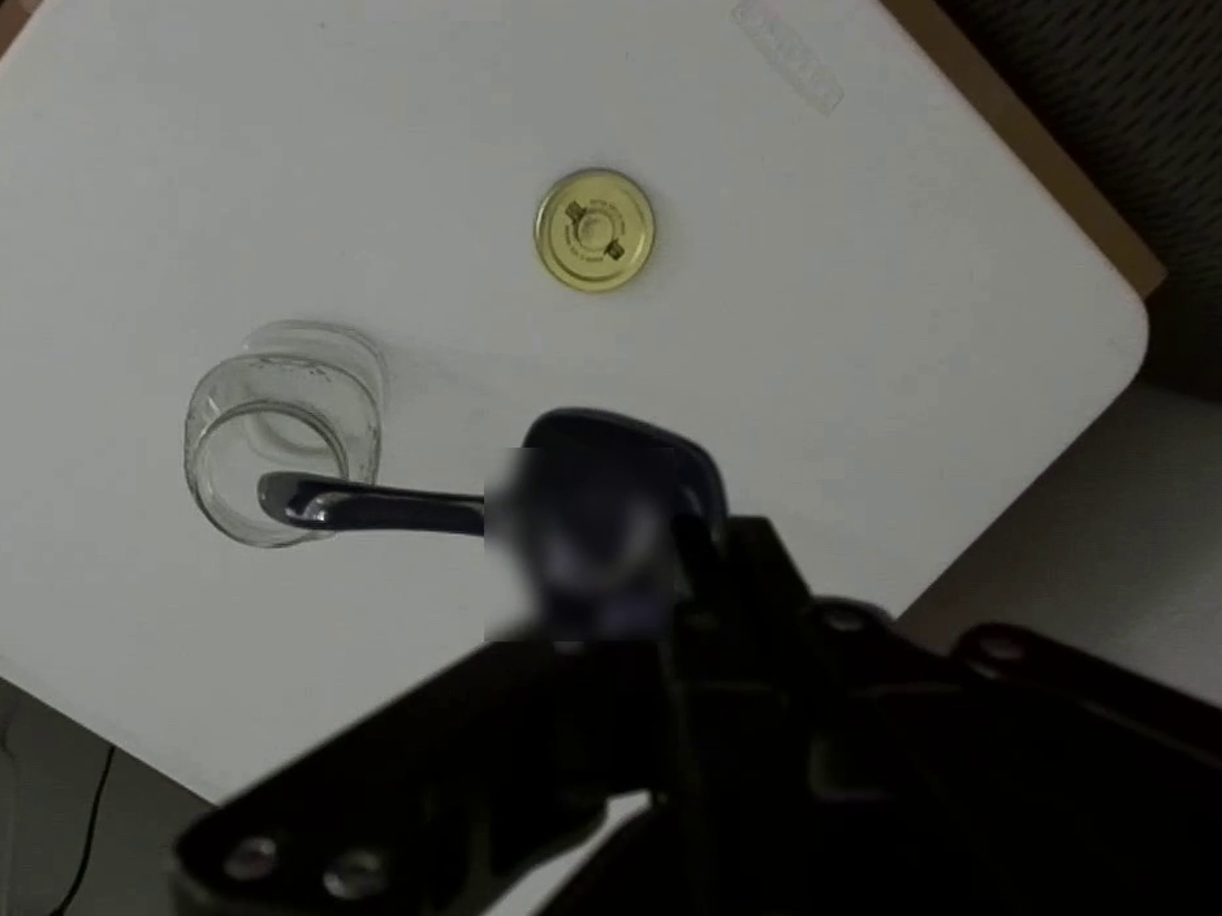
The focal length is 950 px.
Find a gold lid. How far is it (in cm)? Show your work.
Location: (596, 225)
Edge pixels: (595, 169), (595, 292)
Span in pixels = 292 - 169 = 123 px
Actual span ≈ 6.6 cm
Depth = focal length * actual span / span in pixels = 950 * 6.6 / 123 = 51.0 cm
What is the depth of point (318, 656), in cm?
59.1
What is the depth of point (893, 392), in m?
0.587
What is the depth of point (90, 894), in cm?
98.9
